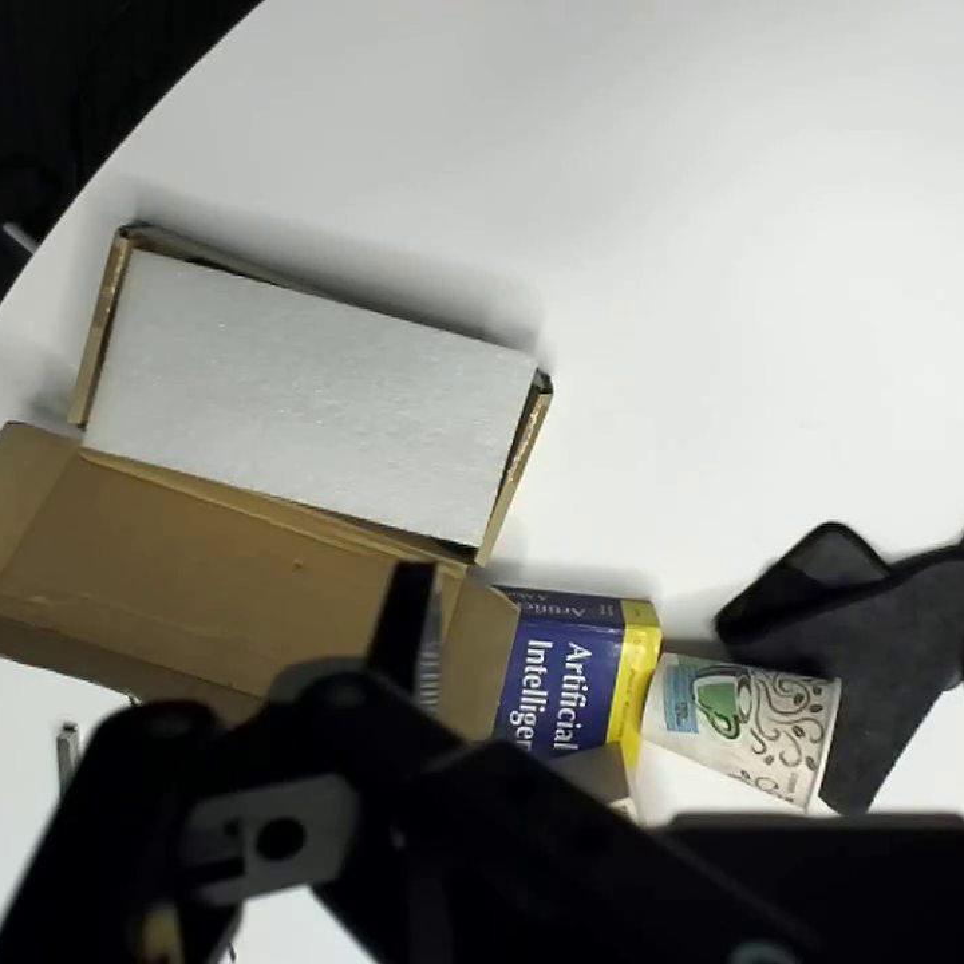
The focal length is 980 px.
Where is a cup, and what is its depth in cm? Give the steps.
Location: (746, 723)
Opposite edges: (644, 716), (830, 748)
Span in pixels = sqrt((830 - 644)**2 + (748 - 716)**2) = 189 px
Real span ~ 11.8 cm
Distance = focal length * real span / span in pixels = 980 * 11.8 / 189 = 61.2 cm
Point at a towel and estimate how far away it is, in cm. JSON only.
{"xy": [887, 643], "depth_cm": 65.3}
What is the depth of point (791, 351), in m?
0.615
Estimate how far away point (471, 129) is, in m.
0.568
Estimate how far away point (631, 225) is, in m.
0.589
